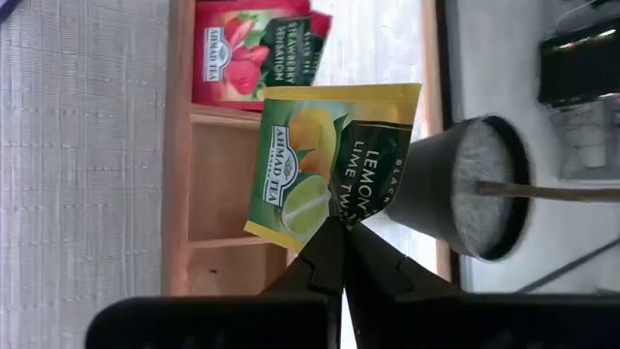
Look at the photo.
Is the printed brand label at 216,45 more than 40 mm wide, edge to edge? Answer yes or no.
no
Please tell me the depth of the wooden tray at 220,262 as seen from the camera. A rough figure will do.
From the viewpoint of this photo, the wooden tray at 220,262 is 216 mm away.
So how far away from us is the printed brand label at 216,45 in this picture? A rough figure will do.
The camera sees the printed brand label at 216,45 at a depth of 178 mm.
I'd like the real length of the printed brand label at 216,45, please. A rough figure will do.
Lengthwise, the printed brand label at 216,45 comes in at around 30 mm.
